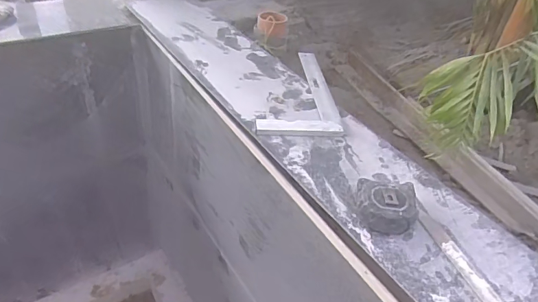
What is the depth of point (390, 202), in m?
0.589
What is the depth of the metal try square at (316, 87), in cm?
91.0
